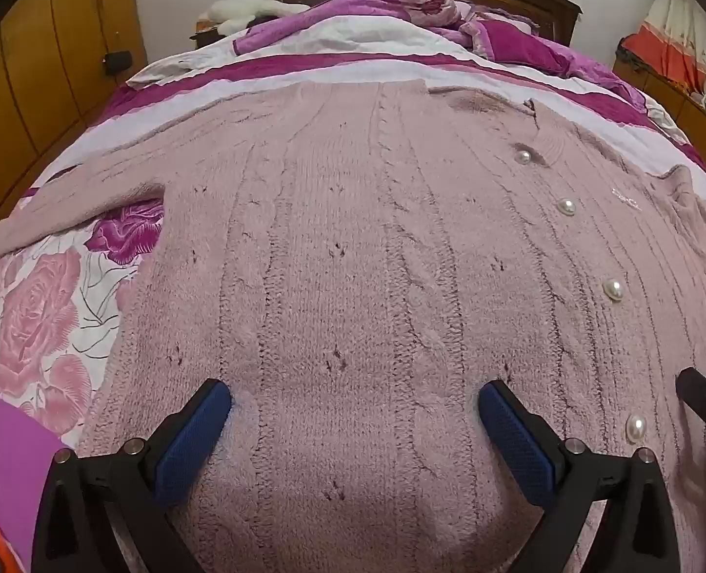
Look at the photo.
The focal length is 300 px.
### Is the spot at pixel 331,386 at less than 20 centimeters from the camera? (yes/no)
Yes

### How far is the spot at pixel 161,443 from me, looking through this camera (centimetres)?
6.1

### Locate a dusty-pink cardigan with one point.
355,271

